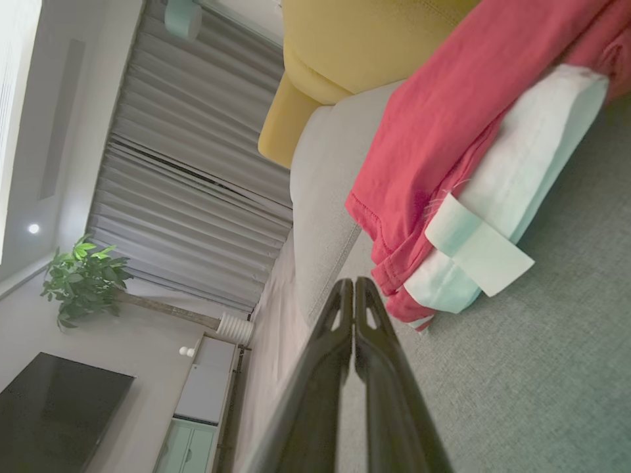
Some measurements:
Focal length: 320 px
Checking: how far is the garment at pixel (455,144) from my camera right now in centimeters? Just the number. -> 17
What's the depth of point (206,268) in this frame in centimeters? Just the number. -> 405
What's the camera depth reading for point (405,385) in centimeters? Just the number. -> 6
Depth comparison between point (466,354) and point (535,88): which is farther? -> point (466,354)
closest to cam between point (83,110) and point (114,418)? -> point (114,418)
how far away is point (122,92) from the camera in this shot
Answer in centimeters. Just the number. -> 343
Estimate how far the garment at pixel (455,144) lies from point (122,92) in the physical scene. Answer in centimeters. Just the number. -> 403
